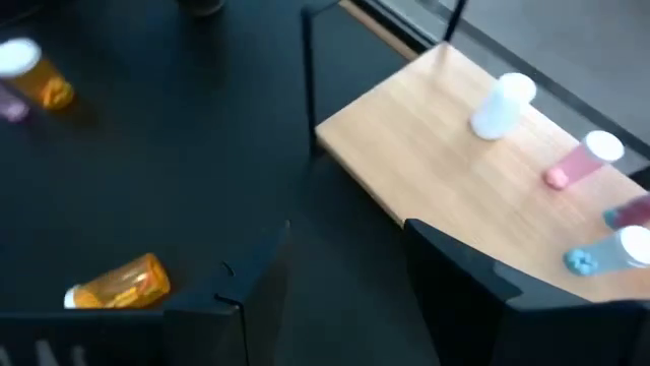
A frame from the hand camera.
You're looking through the wrist camera. How would you move to aim straight at the white bottle @ (500, 107)?
0.144 meters right, 0.015 meters up.
Distance from the jaw tips to the white bottle @ (500, 107) along the approach axis?
Approx. 0.198 meters.
Current distance from fingertips to the pink bottle @ (579, 162)?
Approx. 0.256 meters.
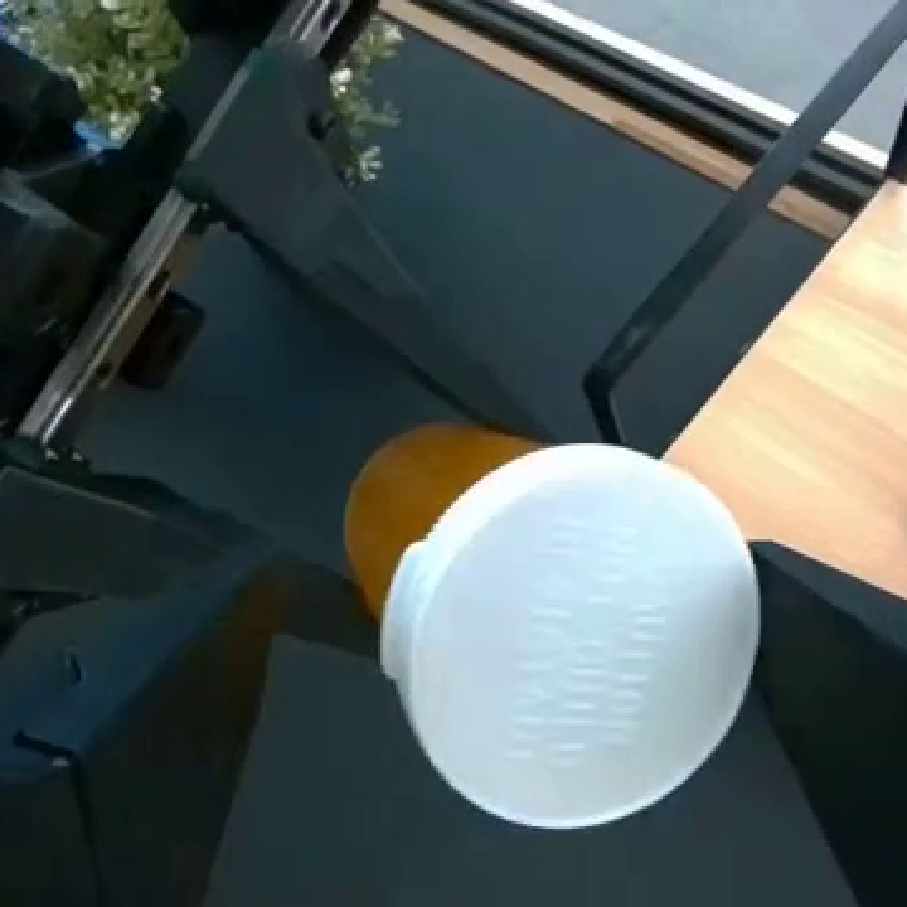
Current distance from fingertips to the white cap?
Approx. 0.019 meters.
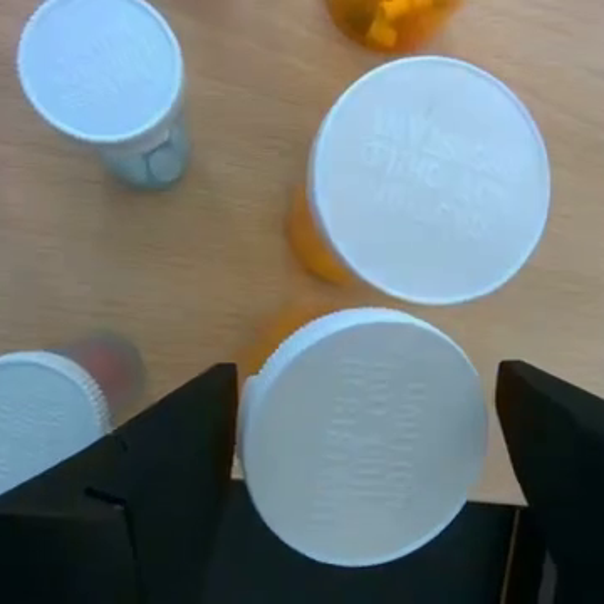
Current distance from fingertips to the white-capped orange pill bottle @ (366, 440)?
Approx. 0.018 meters.
